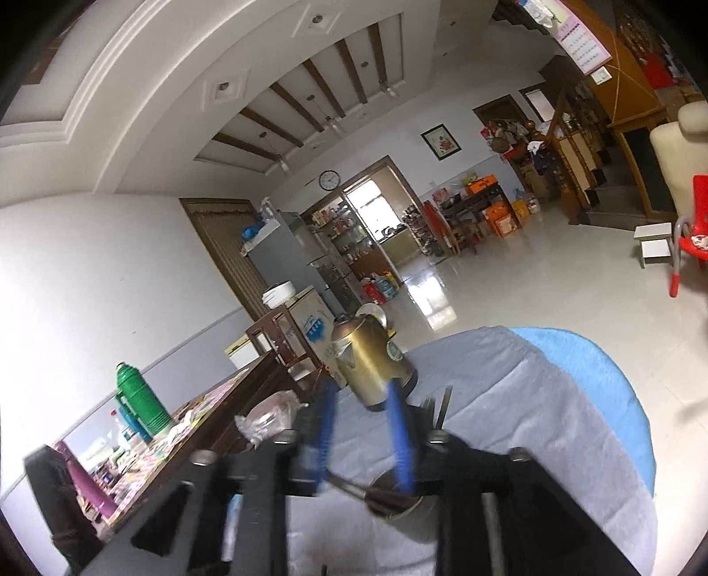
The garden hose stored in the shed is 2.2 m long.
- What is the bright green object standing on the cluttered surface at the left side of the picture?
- It is a green thermos-style flask.
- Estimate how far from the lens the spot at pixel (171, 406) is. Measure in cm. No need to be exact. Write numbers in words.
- One hundred thirty-seven centimetres.
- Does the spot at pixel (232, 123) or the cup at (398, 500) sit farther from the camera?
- The spot at pixel (232, 123).
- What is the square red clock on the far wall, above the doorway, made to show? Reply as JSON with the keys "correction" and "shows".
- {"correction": "The clock on the wall is round with a white face, not square and red.", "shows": "the time"}
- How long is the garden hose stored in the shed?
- The garden hose is 2.2 m long.
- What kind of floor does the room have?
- The room has a shiny, pale tiled floor.
